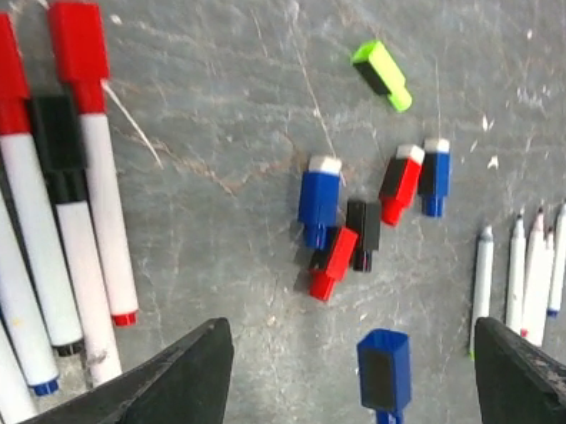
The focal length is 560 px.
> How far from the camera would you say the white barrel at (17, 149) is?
16.3 cm.
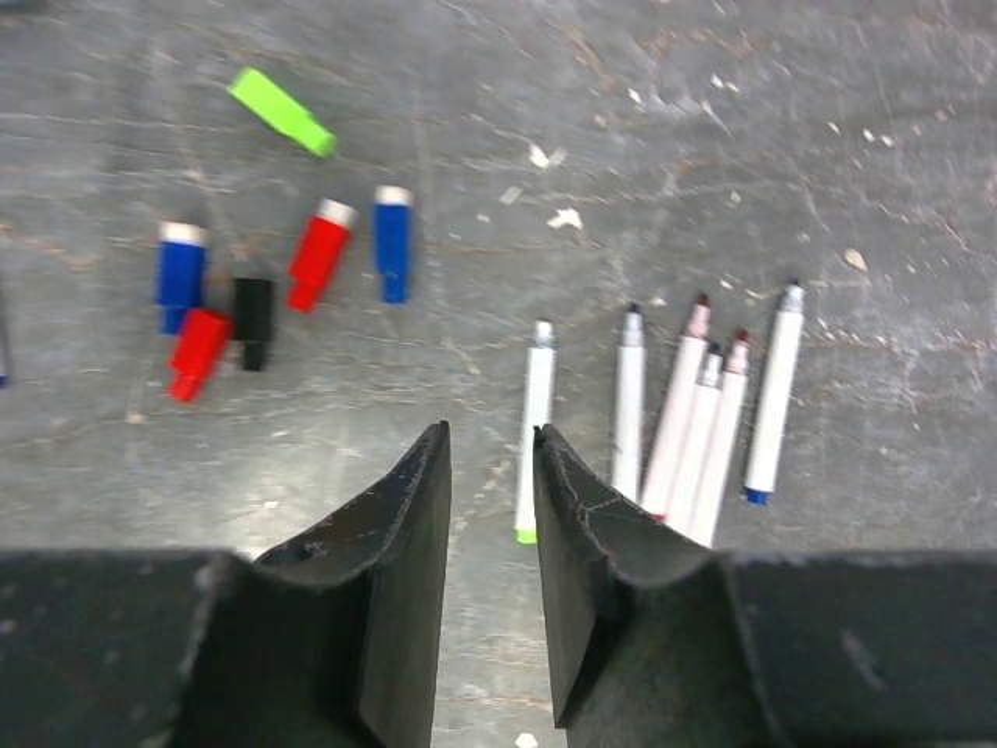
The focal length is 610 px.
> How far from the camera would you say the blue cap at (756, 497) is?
22.4 cm.
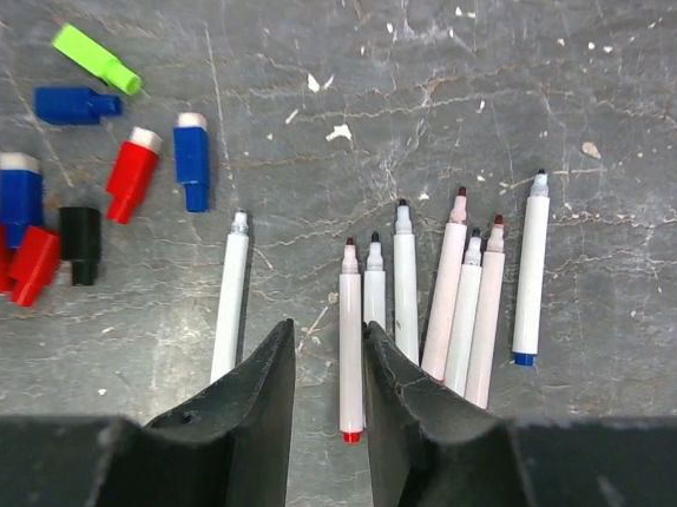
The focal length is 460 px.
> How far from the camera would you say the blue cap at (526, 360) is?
19.3 cm.
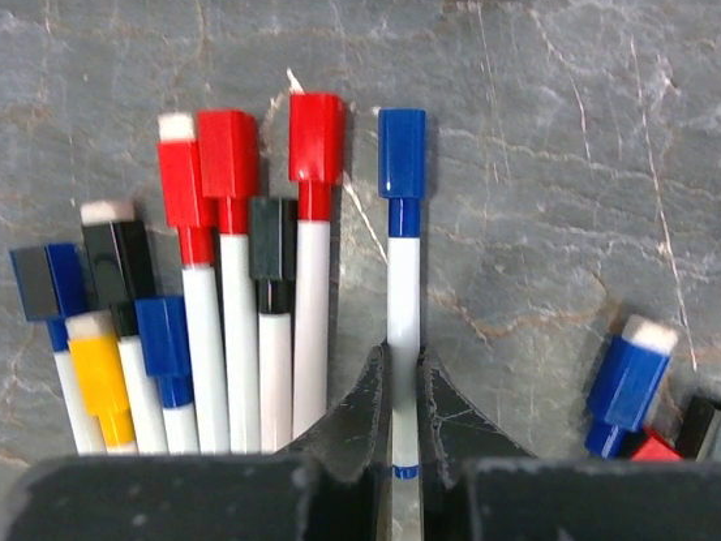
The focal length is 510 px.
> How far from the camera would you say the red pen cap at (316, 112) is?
13.3 cm.
